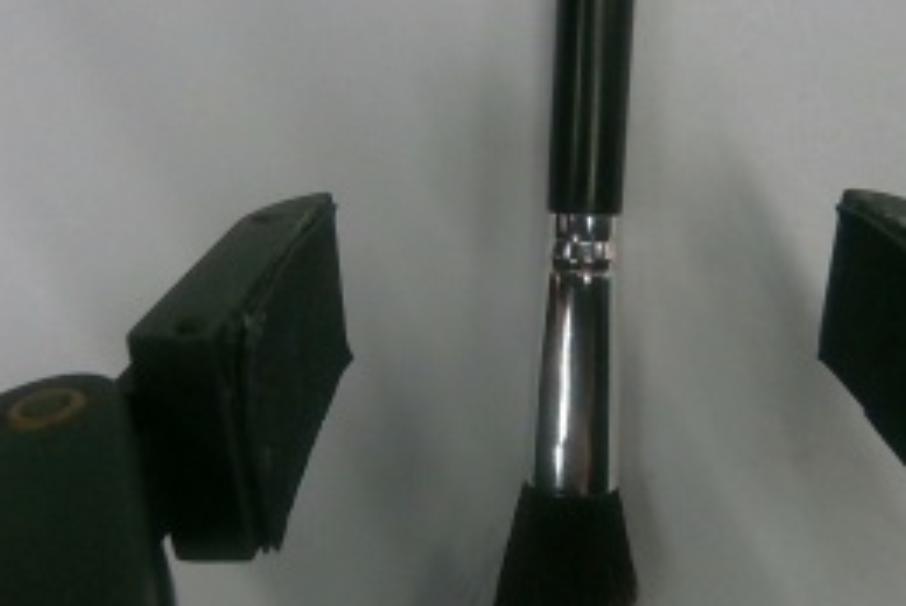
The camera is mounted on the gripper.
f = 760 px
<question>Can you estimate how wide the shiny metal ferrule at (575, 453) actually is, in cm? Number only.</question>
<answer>1.1</answer>
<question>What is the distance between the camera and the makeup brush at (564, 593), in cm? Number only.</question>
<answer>12.2</answer>
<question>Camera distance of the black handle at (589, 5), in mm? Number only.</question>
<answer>111</answer>
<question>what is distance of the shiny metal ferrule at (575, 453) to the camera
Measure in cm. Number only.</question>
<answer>12.1</answer>
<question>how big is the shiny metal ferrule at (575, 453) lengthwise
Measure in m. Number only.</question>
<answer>0.044</answer>
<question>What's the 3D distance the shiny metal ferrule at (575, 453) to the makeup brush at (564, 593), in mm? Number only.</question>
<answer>23</answer>
